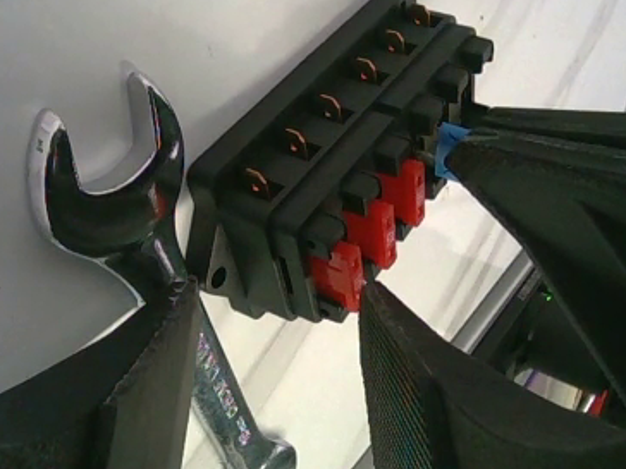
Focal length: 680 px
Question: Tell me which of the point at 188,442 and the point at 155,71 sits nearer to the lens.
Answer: the point at 155,71

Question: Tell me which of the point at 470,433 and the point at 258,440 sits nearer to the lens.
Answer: the point at 470,433

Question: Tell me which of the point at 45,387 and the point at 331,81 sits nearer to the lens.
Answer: the point at 45,387

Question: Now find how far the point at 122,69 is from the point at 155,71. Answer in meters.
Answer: 0.009 m

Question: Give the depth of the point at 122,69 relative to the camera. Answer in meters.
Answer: 0.125 m

